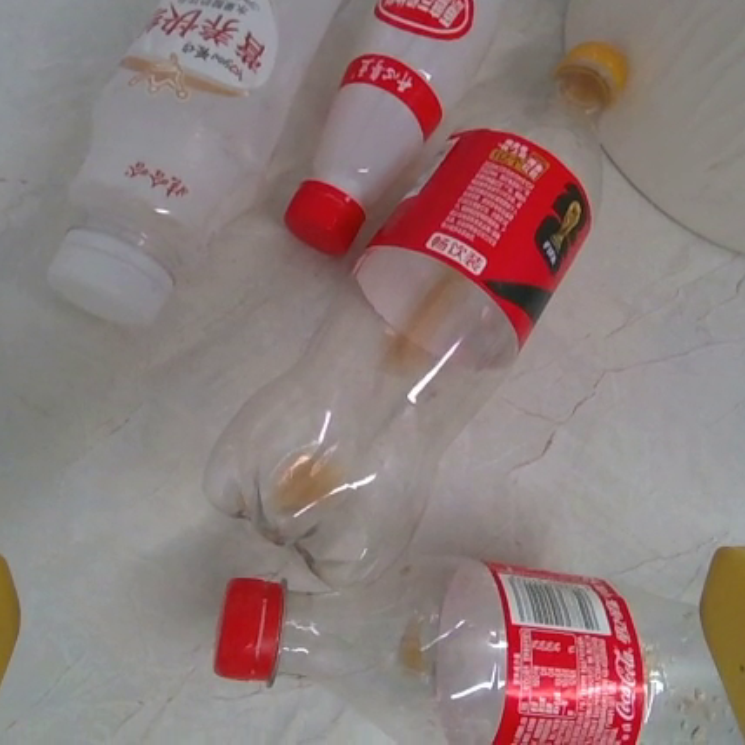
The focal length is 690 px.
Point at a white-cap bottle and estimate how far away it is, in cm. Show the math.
Position in the image: (194, 108)
Opposite edges: (122, 63), (278, 136)
Size in pixels = √((278 - 122)² + (136 - 63)²) = 172 px
Actual size ≈ 5.9 cm
Distance from the camera = focal length · actual size / size in pixels = 690 · 5.9 / 172 = 23.7 cm
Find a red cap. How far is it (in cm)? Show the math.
Position in the image: (324, 218)
Opposite edges: (292, 199), (355, 235)
Size in pixels = √((355 - 292)² + (235 - 199)²) = 73 px
Actual size ≈ 2.9 cm
Distance from the camera = focal length · actual size / size in pixels = 690 · 2.9 / 73 = 27.4 cm
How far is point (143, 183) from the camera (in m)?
0.23
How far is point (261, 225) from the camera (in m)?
0.29
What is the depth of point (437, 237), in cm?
23.3
